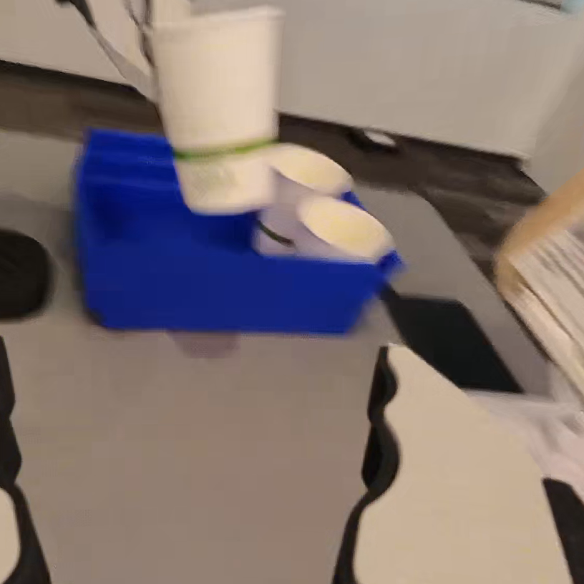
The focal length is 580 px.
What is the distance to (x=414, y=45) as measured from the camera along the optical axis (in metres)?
3.22

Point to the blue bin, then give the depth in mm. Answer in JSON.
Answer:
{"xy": [221, 284], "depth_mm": 529}

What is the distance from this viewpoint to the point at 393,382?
0.368 feet

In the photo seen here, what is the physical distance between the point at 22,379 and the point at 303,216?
0.31 metres

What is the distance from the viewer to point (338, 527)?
1.442 feet

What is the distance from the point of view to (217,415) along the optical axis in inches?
19.33

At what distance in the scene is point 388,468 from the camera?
0.09 metres

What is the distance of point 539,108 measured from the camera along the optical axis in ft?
11.89

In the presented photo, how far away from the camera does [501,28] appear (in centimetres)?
330.0

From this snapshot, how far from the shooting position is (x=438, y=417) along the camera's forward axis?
0.338 feet

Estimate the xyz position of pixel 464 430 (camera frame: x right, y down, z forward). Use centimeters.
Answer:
(2.8, 2.4, 10.0)

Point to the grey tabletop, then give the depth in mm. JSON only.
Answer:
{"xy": [177, 477], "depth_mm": 424}

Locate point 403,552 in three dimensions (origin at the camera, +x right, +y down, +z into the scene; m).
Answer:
(0.014, 0.034, 0.074)
